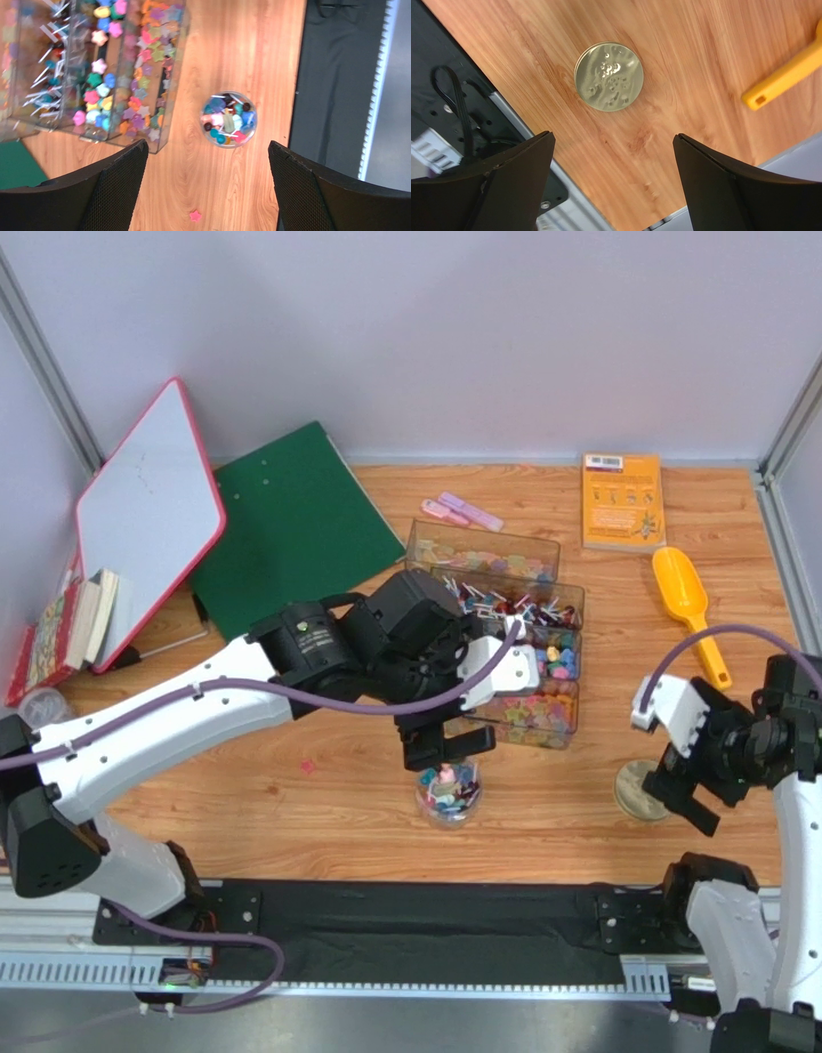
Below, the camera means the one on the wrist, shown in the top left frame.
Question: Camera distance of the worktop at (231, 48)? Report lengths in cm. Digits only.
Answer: 34.0

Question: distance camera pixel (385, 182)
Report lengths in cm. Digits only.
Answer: 34.5

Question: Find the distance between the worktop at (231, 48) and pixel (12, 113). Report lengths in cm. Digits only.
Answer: 38.7

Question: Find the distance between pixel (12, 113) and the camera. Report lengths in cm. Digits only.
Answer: 35.1

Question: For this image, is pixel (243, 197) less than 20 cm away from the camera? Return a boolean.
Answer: False

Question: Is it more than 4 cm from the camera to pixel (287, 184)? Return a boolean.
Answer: True

